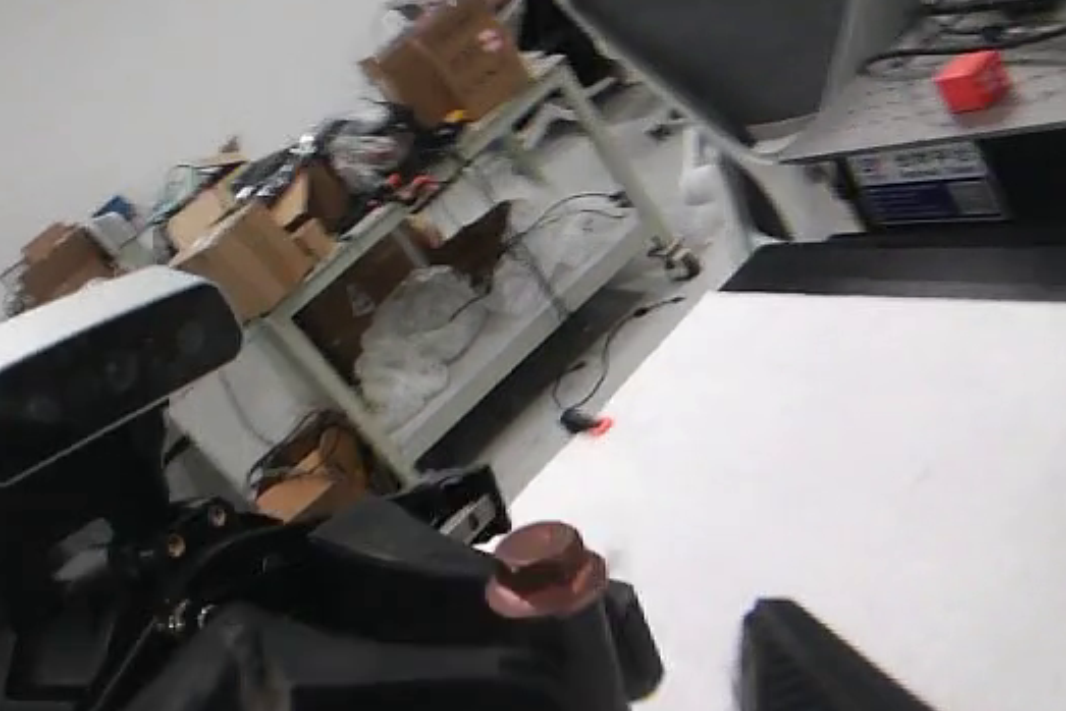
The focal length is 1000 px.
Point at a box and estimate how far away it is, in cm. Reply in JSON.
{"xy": [459, 60], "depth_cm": 216.7}
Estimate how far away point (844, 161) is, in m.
0.770
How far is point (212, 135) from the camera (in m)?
3.378
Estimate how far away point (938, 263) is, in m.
0.698
